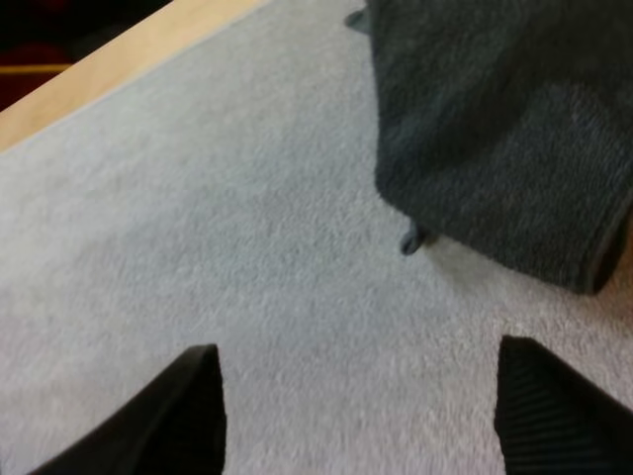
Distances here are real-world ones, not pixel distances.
Please give distance of the spot at (361, 438) from the spot at (502, 132). Answer: roughly 0.170 metres
Please give distance of the spot at (62, 378) from the spot at (152, 16). Answer: roughly 0.305 metres
Please give distance of the spot at (188, 320) from the spot at (108, 359). Answer: roughly 0.088 metres
i need the depth for the spot at (152, 16) Answer: roughly 0.507 metres
Does the spot at (361, 438) fall at a range of less than 0.7 metres from the camera? Answer: yes
